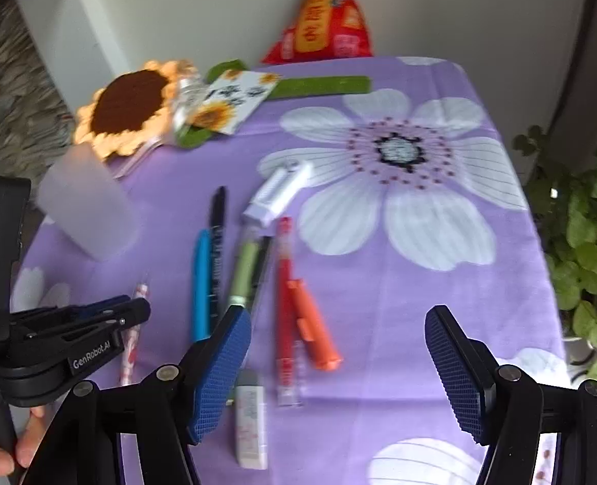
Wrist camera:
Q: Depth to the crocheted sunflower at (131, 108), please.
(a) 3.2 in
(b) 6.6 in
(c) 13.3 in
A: c
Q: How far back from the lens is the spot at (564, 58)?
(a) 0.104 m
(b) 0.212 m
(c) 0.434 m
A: c
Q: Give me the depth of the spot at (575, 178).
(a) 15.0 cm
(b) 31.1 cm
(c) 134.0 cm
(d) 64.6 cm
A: b
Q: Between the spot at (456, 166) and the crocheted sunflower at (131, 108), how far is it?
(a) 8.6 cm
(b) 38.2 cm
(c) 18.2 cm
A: b
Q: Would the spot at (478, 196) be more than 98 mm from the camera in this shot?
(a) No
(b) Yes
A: b
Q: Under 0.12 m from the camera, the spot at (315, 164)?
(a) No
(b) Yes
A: a
